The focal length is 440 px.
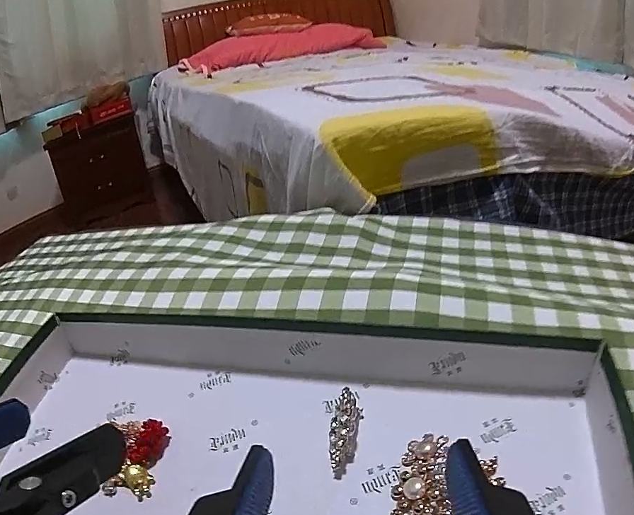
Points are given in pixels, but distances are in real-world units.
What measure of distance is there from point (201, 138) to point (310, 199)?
0.59m

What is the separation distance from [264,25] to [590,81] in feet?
5.07

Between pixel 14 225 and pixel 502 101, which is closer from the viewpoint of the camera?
pixel 502 101

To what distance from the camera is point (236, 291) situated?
0.959ft

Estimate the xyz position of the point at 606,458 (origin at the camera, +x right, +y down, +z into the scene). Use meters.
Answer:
(0.124, 0.080, 0.139)

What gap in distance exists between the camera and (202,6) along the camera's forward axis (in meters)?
2.05

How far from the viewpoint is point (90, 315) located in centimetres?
24.9

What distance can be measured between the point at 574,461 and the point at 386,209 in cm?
33.7

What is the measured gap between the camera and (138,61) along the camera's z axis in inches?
77.84

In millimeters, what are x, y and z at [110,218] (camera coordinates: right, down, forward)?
(-1007, -232, 1961)

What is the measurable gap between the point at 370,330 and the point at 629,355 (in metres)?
0.15

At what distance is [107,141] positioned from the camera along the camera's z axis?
1846 mm

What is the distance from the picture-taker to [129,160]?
1.94 metres

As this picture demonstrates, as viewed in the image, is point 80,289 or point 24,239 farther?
point 24,239

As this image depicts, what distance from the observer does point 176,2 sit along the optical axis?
200.2 cm

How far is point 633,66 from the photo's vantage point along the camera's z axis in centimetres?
116.5
